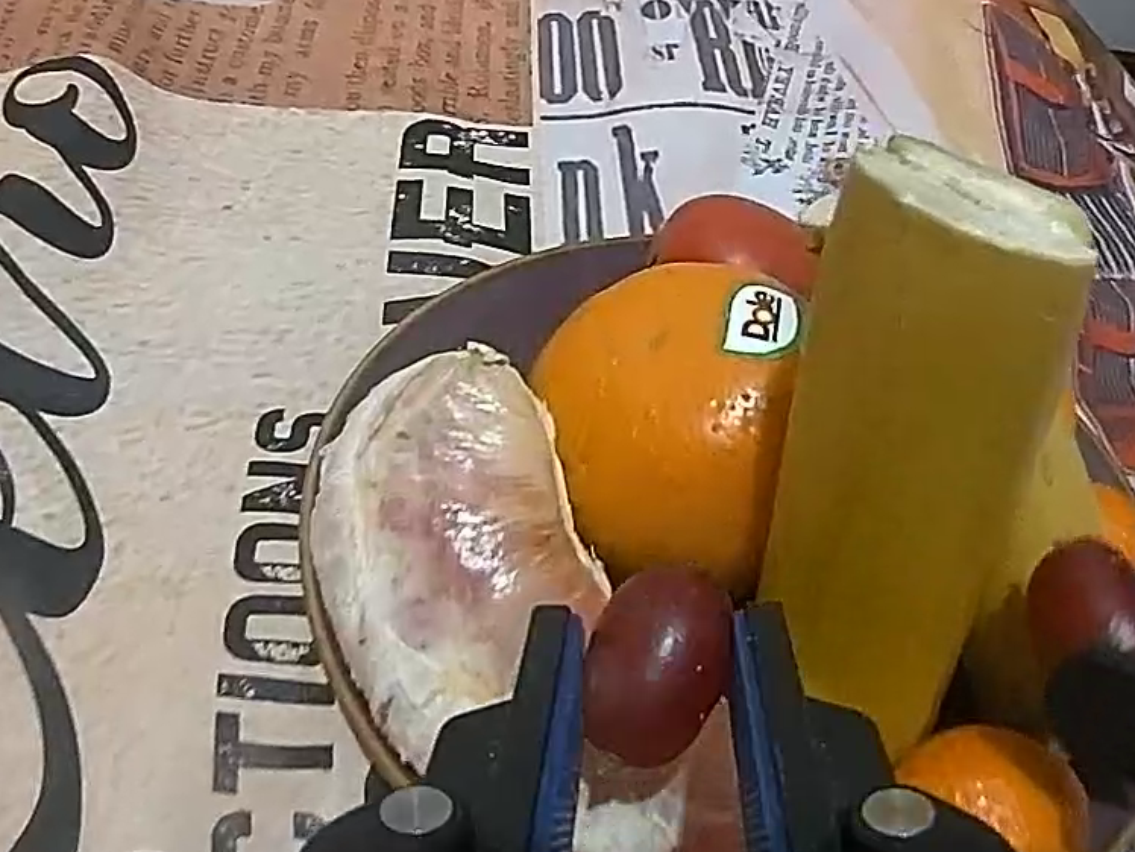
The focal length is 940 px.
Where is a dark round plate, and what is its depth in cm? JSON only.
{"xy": [513, 304], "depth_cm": 22.8}
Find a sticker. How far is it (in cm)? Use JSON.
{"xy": [767, 318], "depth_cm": 16.3}
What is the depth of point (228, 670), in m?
0.159
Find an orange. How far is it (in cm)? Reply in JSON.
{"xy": [1003, 778], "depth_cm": 12.8}
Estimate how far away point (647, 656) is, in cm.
11.3
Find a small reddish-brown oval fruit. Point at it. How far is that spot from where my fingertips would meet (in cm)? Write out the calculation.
Where the fingertips would meet: pixel (660, 638), depth: about 13.1 cm
Small reddish-brown oval fruit: pixel (657, 653), depth: about 11.3 cm
Forward = object depth - fingertip depth = 11.3 - 13.1 = -1.8 cm
Right of the fingertips: about 0.0 cm
Down from the fingertips: about -0.3 cm
Total distance = sqrt(forward^2 + right^2 + down^2) = sqrt((-1.8)^2 + 0.0^2 + (-0.3)^2) = 1.8 cm
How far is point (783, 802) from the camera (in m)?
0.080
